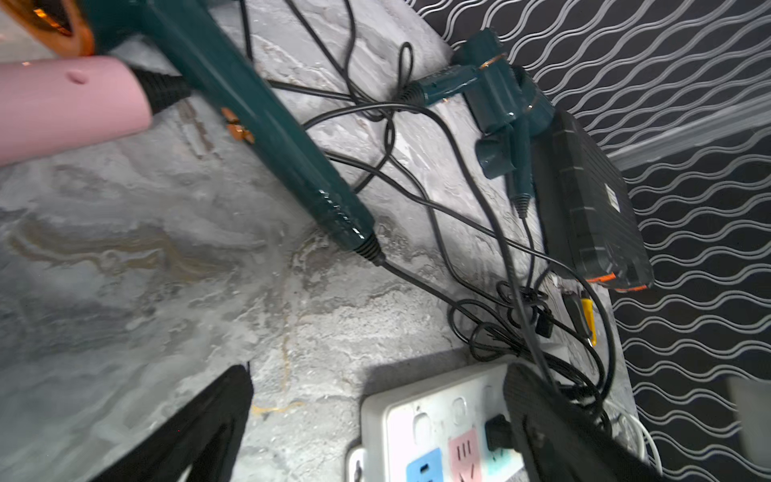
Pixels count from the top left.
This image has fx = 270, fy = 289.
Which of the white power strip and the dark teal blow dryer at (81, 27) is closer to the fingertips of the robot arm? Answer in a sentence. Answer: It's the white power strip that's closer.
